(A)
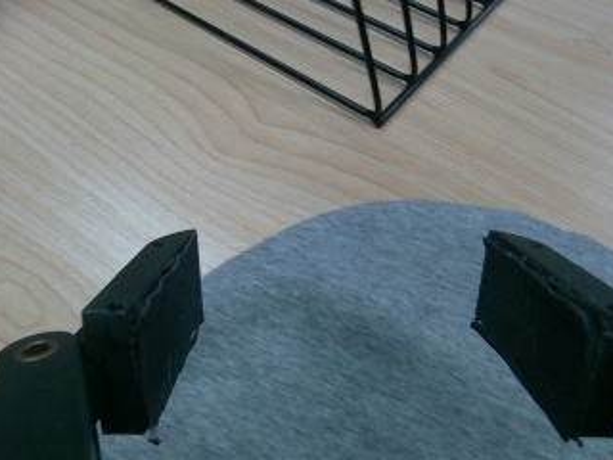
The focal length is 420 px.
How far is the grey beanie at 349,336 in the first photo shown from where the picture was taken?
Approx. 13.5 centimeters.
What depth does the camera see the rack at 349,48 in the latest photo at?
Approx. 21.6 centimeters.
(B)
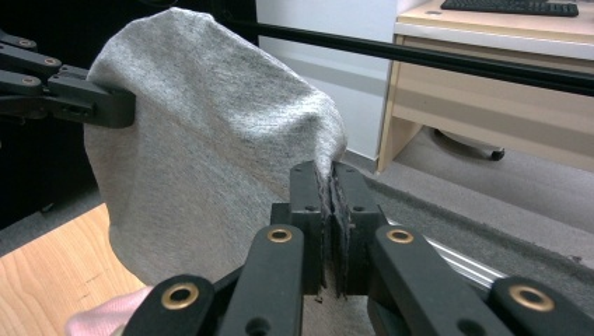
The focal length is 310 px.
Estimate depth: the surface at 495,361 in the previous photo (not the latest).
Approx. 13.4 centimeters.
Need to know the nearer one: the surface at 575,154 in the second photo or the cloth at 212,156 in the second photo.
The cloth at 212,156 in the second photo.
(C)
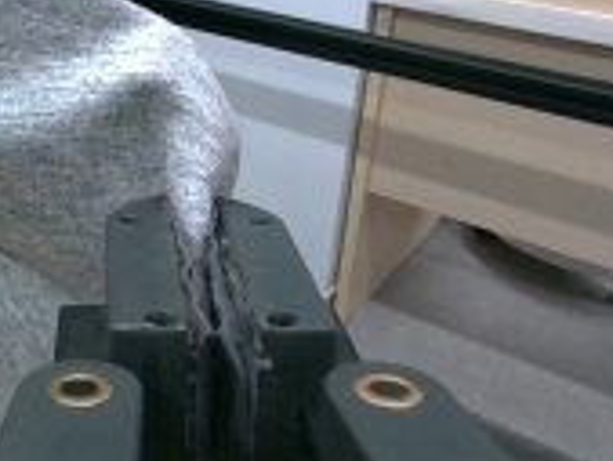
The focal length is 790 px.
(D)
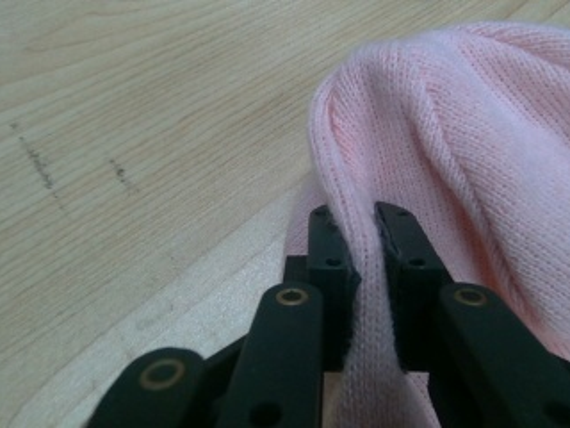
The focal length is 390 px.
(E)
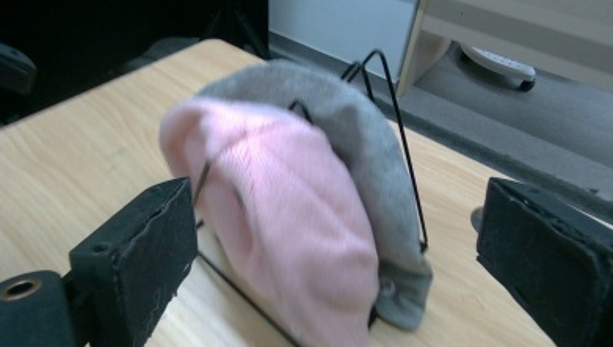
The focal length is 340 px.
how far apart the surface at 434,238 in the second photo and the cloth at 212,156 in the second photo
Approx. 122.5 centimeters.
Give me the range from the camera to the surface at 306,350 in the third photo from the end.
Approx. 7.8 centimeters.
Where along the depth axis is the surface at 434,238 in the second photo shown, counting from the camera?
Approx. 119.5 centimeters.
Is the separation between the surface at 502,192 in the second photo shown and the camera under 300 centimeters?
Yep.
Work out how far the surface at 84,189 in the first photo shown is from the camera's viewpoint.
Approx. 16.6 centimeters.
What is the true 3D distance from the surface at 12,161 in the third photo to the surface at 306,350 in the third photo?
Approx. 6.8 centimeters.
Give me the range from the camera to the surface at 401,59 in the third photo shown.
Approx. 99.4 centimeters.
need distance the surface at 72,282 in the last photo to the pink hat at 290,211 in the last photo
Approx. 9.8 centimeters.
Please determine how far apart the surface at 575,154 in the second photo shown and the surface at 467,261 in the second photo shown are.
Approx. 50.1 centimeters.
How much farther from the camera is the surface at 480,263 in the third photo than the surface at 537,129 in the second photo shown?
89.9 centimeters.
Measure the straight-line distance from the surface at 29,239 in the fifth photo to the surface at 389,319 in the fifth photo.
Approx. 35.2 centimeters.
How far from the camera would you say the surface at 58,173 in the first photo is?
Approx. 16.9 centimeters.
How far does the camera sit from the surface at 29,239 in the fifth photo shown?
Approx. 33.5 centimeters.
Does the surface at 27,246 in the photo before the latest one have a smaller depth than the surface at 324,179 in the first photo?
Yep.
